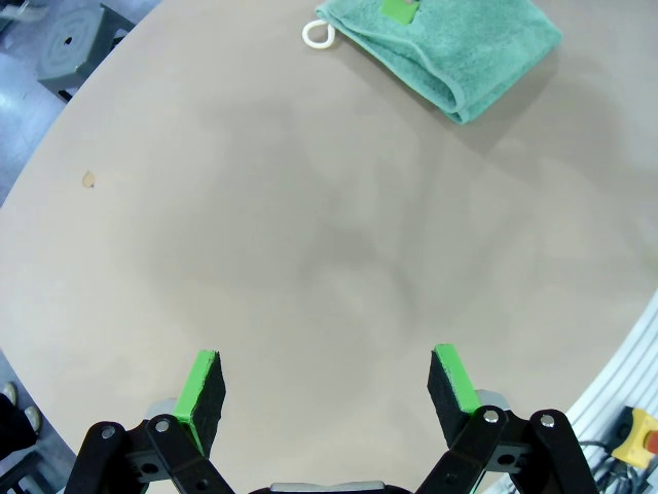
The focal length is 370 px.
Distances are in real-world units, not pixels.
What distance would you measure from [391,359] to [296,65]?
267mm

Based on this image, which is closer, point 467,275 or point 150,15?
point 467,275

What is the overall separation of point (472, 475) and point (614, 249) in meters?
0.326

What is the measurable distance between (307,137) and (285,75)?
6.4 centimetres

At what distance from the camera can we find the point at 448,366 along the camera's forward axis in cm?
11.9

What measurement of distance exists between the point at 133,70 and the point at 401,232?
311 mm

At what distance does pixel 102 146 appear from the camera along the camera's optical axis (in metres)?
0.315

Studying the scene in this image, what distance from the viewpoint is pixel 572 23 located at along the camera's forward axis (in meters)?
0.287

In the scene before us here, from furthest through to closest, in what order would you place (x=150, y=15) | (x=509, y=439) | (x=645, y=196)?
(x=150, y=15)
(x=645, y=196)
(x=509, y=439)

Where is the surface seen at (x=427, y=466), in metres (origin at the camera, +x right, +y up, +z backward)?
(0.090, -0.194, -0.294)

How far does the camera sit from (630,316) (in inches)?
11.11

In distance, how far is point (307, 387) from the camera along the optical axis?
30.1cm

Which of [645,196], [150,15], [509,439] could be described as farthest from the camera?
[150,15]

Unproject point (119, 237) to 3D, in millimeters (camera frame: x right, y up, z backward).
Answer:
(-195, 15, -313)

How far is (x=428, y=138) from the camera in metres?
0.297

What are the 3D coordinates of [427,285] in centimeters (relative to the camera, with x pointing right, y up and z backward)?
(8.0, -2.6, -29.6)

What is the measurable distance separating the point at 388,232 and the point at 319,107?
121 mm

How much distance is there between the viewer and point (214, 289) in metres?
0.306

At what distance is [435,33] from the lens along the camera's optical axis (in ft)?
0.942

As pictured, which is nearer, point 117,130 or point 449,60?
point 449,60

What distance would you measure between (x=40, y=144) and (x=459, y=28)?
1.497ft

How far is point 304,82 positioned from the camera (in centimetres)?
30.3

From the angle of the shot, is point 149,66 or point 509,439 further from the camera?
point 149,66
